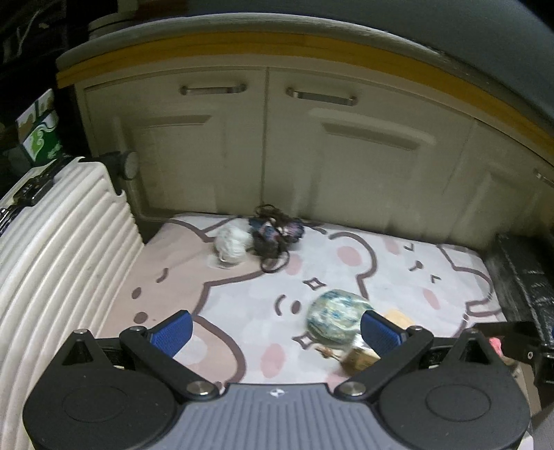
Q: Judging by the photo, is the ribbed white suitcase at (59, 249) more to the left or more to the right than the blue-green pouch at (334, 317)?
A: Left
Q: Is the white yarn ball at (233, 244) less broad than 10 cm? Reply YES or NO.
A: YES
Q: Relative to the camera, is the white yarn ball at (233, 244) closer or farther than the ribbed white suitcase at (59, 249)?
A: Farther
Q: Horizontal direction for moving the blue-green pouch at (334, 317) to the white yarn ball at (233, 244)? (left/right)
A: Left
